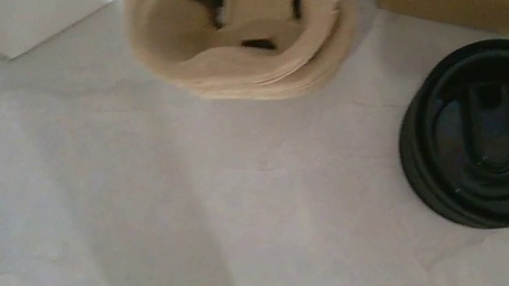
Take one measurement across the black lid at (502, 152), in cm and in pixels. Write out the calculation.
Actual span ≈ 9.1 cm
Endpoints: (502, 40), (502, 227)
Apparent span = 227 - 40 = 187 px
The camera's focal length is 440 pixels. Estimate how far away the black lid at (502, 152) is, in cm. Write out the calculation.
Depth = focal length · actual span / apparent span = 440 · 9.1 / 187 = 21.4 cm
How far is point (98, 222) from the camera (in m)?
0.275
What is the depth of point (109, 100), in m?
0.277
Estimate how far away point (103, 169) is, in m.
0.276
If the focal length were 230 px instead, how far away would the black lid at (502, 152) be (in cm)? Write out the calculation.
Depth = focal length · actual span / apparent span = 230 · 9.1 / 187 = 11.2 cm
